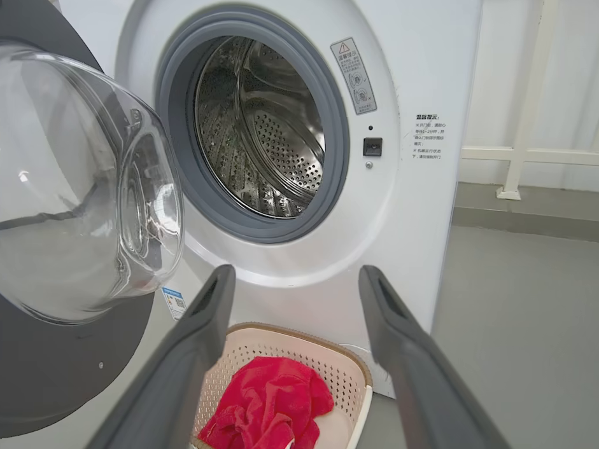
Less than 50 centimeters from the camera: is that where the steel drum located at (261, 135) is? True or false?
False
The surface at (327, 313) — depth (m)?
0.540
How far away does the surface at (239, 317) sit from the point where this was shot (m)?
0.655
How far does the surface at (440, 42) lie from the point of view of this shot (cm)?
31.9
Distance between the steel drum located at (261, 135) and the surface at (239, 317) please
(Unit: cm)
51.4
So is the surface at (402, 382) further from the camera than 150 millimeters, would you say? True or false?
False
